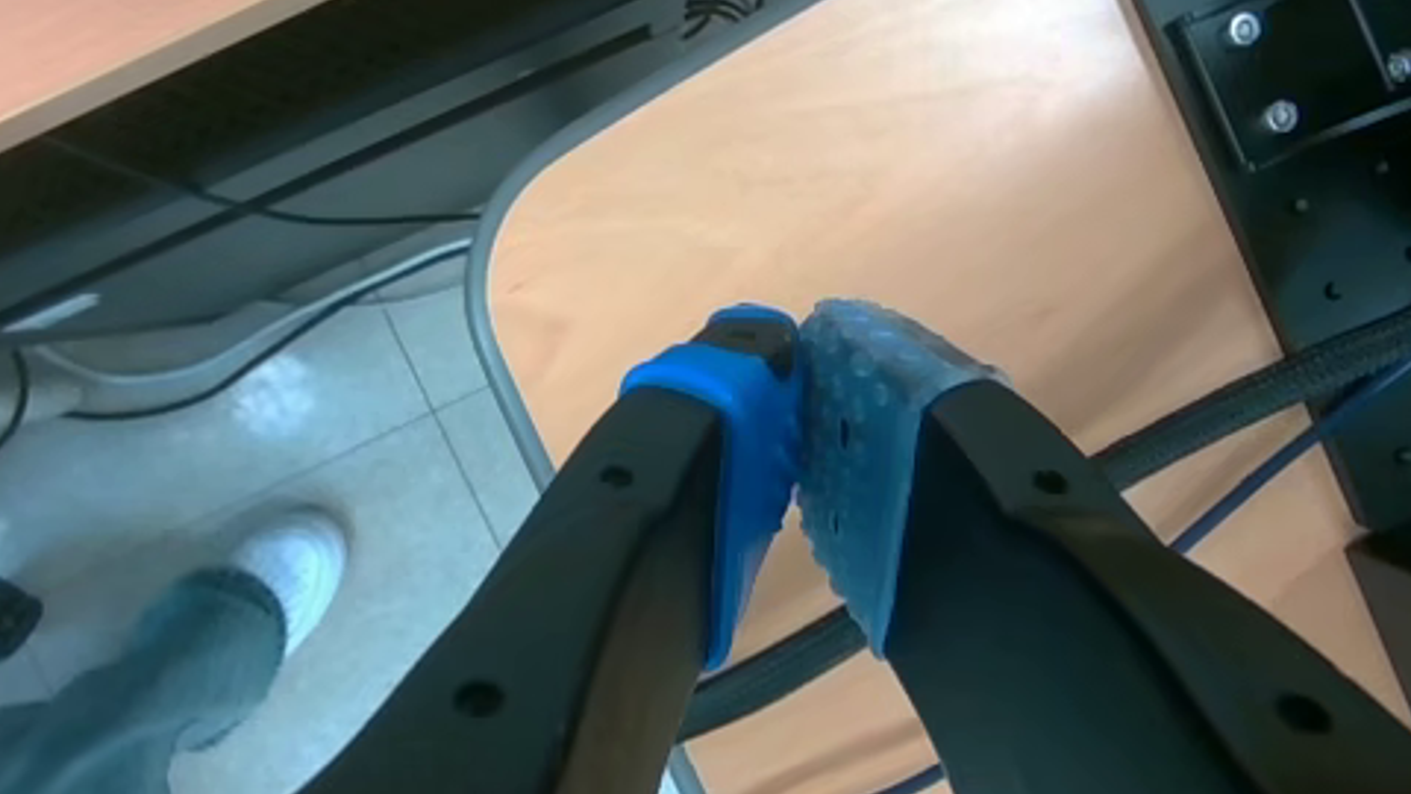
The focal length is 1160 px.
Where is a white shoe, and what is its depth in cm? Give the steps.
Location: (295, 557)
Edge pixels: (273, 524), (325, 609)
Apparent span = √((325 - 273)² + (609 - 524)²) = 100 px
Physical span ≈ 9.2 cm
Distance from the camera = focal length × physical span / apparent span = 1160 × 9.2 / 100 = 106.7 cm
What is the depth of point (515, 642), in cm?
7.3
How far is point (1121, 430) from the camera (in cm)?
38.0
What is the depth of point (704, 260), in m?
0.376
